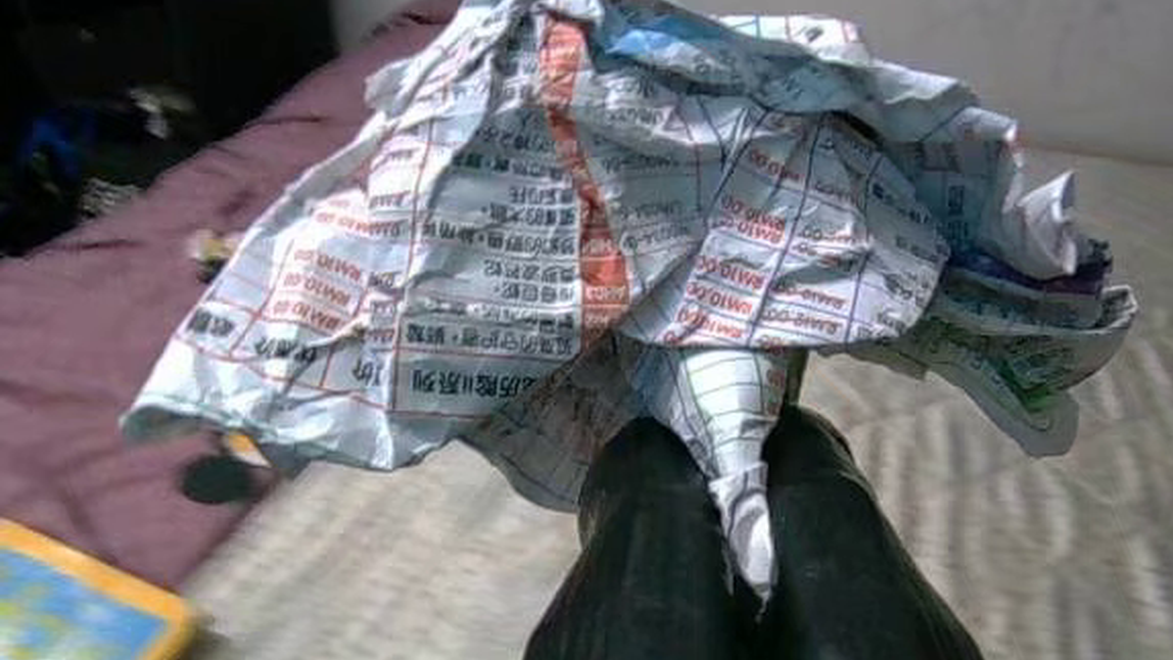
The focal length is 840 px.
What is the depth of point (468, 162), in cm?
9.6
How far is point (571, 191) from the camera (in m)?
0.097
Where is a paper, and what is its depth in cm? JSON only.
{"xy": [616, 199], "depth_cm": 9.6}
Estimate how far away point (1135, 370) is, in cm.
78.5
